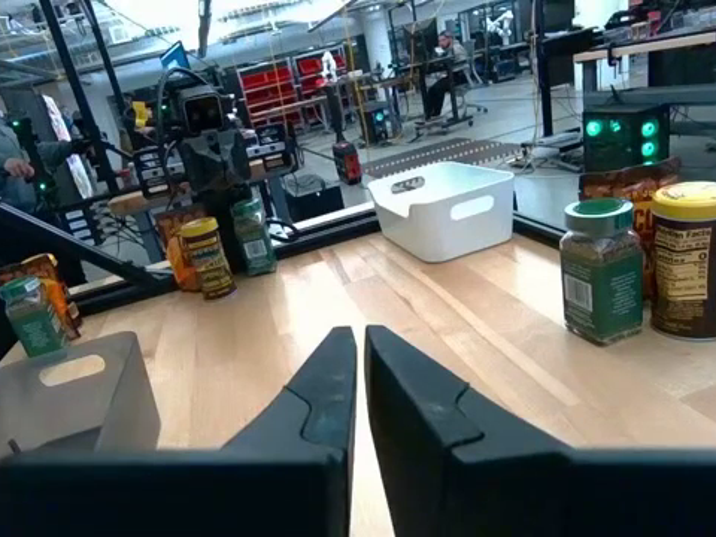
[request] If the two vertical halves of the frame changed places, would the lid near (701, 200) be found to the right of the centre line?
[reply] no
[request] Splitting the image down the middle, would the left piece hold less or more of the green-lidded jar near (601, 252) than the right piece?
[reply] less
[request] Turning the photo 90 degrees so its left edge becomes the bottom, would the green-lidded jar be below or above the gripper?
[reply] above
